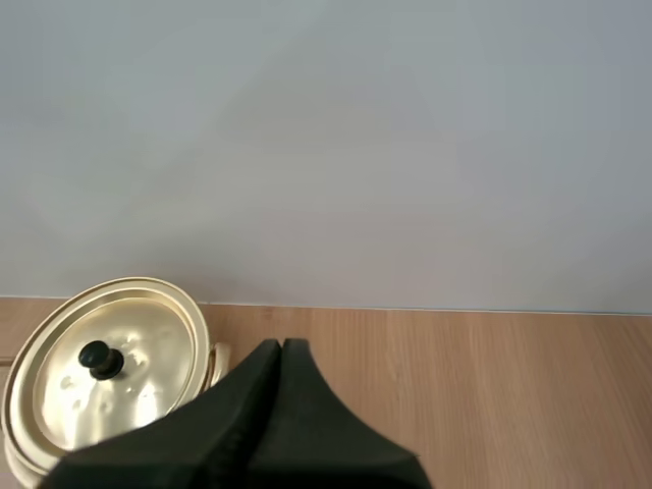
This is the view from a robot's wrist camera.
Q: If the camera had to dodge the black knob located at (105, 362), which way should it dodge, right or left?
A) left
B) right
A: B)
Q: The pot located at (125, 354) never gets reached by a sideways scan starting at the image centre if the scan goes which way, left or right?
A) right
B) left
A: A)
